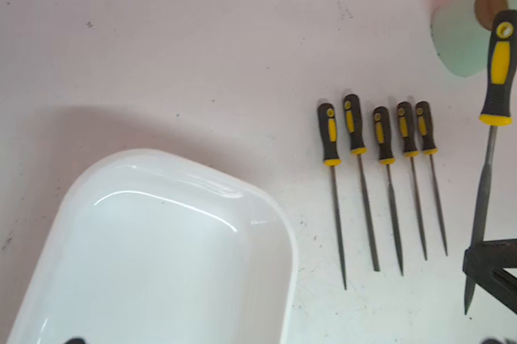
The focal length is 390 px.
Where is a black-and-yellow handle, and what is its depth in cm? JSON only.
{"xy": [326, 114], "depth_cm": 40.6}
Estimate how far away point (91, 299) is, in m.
0.274
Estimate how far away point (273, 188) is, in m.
0.368
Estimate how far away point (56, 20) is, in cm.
30.3
